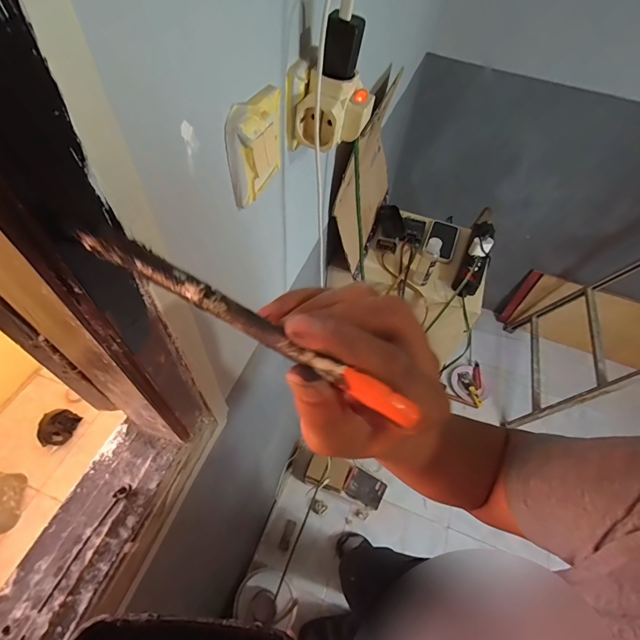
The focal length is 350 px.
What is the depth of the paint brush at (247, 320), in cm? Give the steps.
Edges: (80, 231), (418, 421)
Real size parallel to the image plane: about 16.9 cm
Size in pixels = sqrt((418 - 80)^2 + (421 - 231)^2) = 388 px
Distance = focal length * real size / size in pixels = 350 * 16.9 / 388 = 15.2 cm
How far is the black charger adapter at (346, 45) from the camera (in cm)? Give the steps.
Edges: (353, 14), (338, 80)
Real size parallel to the image plane: about 6.4 cm
Size in pixels = sqrt((353 - 338)^2 + (80 - 14)^2) = 68 px
Distance = focal length * real size / size in pixels = 350 * 6.4 / 68 = 32.9 cm
